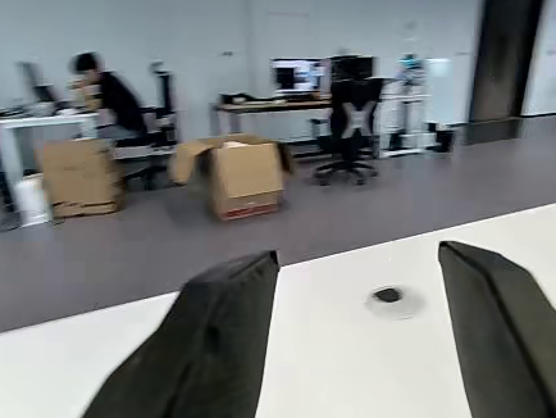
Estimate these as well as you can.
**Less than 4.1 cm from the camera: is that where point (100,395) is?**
no

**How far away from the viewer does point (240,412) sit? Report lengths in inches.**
2.8 in

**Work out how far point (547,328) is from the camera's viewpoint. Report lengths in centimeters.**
5.5 cm

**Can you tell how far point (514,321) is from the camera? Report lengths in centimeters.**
5.7 cm

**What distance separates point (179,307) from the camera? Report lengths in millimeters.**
70 mm

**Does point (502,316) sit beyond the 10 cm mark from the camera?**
no

